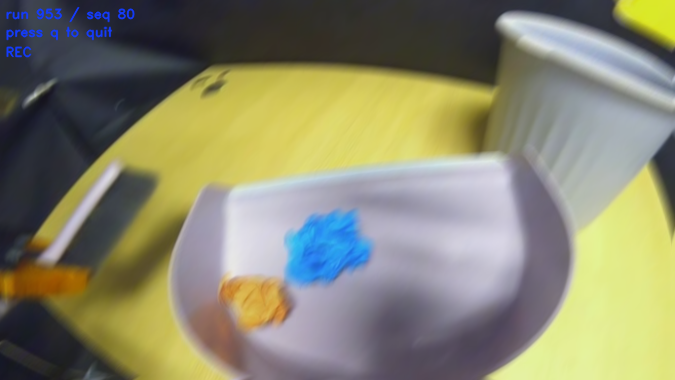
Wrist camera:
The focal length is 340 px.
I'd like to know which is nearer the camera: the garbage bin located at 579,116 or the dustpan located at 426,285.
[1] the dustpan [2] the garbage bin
[1]
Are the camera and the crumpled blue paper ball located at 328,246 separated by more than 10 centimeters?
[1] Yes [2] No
[1]
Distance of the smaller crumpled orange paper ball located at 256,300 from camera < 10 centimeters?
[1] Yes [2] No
[2]
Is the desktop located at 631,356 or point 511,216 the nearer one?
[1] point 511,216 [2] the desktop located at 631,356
[1]
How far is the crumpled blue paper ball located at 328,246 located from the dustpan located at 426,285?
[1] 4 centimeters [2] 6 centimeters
[2]
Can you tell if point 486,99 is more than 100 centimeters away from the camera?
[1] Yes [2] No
[2]
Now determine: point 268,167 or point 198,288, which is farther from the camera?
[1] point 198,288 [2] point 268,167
[2]
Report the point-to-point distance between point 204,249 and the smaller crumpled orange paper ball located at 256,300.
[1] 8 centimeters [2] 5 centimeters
[2]
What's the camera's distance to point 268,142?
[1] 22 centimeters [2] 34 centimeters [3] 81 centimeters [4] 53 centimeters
[4]
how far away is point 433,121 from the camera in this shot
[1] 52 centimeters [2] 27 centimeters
[1]
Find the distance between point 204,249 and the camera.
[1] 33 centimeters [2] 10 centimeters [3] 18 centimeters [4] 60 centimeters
[3]
